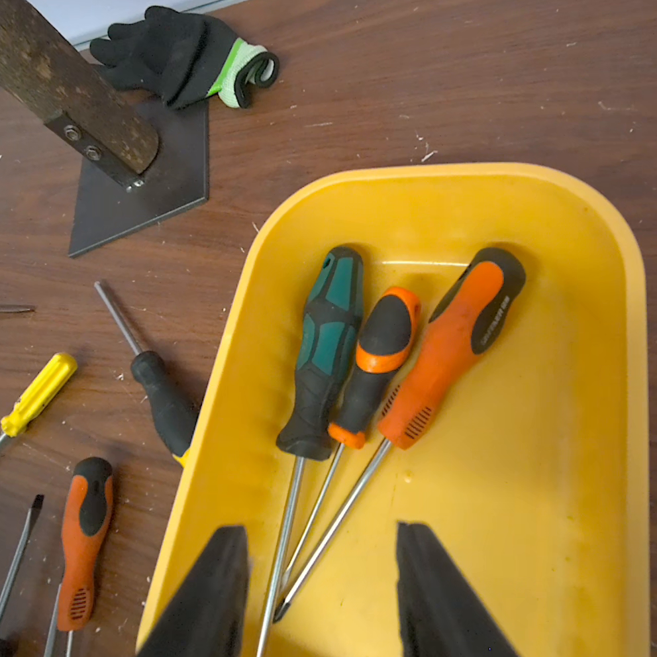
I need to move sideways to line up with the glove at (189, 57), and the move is 0.106 metres left.
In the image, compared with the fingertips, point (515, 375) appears higher.
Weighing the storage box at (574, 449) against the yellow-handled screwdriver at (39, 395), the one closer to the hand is the storage box.
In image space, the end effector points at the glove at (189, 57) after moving up.
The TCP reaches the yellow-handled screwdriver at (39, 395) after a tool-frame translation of 0.200 metres left, 0.121 metres down and 0.204 metres forward.
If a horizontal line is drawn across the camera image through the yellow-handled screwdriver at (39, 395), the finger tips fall below it.
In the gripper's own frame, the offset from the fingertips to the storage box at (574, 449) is 0.115 metres right, 0.052 metres down and 0.083 metres forward.
